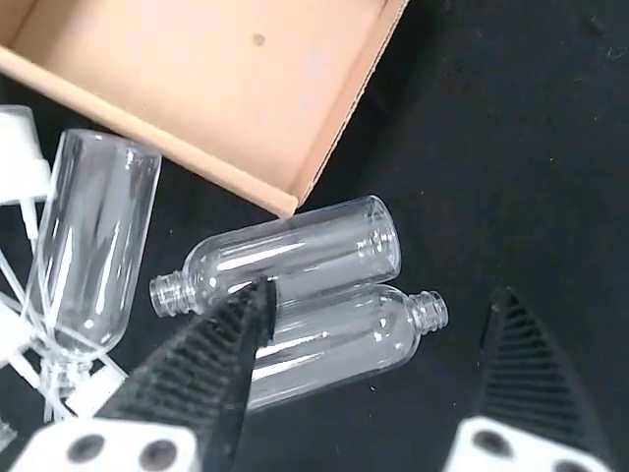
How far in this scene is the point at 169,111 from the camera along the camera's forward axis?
0.220 meters

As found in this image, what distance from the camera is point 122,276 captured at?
194 mm

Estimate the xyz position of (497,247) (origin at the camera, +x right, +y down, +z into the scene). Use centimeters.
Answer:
(10.5, 0.8, 24.6)

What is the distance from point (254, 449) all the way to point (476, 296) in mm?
142

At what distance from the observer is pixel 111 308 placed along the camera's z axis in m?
0.193

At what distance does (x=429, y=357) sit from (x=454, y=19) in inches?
7.19

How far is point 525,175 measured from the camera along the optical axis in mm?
249

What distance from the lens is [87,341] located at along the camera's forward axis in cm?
19.2

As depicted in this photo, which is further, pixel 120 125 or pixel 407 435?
pixel 407 435

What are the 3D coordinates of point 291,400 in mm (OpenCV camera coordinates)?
(-8, 86, 229)

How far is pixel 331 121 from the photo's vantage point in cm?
21.1

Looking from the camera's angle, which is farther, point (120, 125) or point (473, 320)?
point (473, 320)

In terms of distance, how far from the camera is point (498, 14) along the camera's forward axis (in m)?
0.246

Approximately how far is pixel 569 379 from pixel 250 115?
0.180m

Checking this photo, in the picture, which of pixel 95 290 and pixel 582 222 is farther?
pixel 582 222

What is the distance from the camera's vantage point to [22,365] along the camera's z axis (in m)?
0.204

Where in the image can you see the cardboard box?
(325, 128)

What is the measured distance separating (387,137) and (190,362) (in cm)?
17.4
